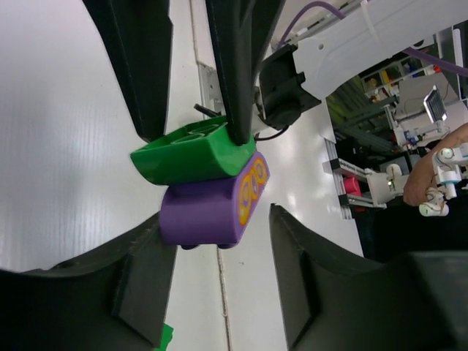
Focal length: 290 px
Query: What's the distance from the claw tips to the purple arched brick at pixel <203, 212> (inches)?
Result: Approximately 1.8 in.
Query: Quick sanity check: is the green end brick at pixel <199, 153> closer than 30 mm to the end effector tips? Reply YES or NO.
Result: NO.
